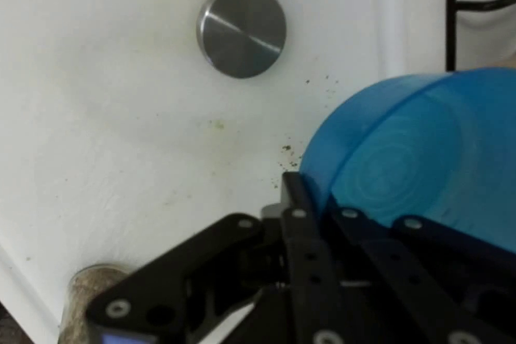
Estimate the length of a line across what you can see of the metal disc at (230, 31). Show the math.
Real span: about 4.4 cm
Opposite edges: (197, 31), (285, 31)
Apparent span = 285 - 197 = 88 px
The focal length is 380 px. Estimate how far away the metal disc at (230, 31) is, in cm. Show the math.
Depth = focal length * real span / apparent span = 380 * 4.4 / 88 = 19.0 cm
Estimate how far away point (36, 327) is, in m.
0.249
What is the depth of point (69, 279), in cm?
23.7
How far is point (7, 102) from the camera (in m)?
0.185
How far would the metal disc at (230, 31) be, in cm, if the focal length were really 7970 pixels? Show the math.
Depth = focal length * real span / apparent span = 7970 * 4.4 / 88 = 398.5 cm
